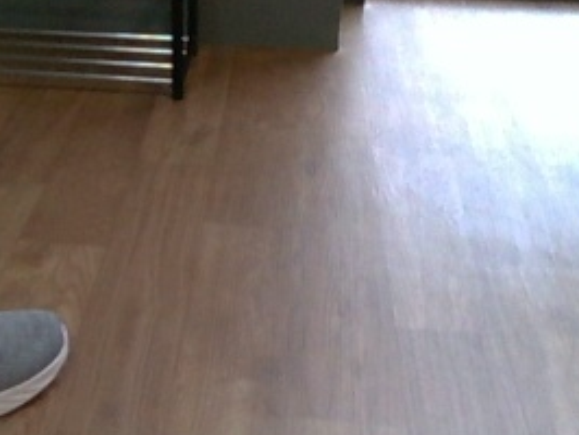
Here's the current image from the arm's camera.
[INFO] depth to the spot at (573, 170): 1.2 m.
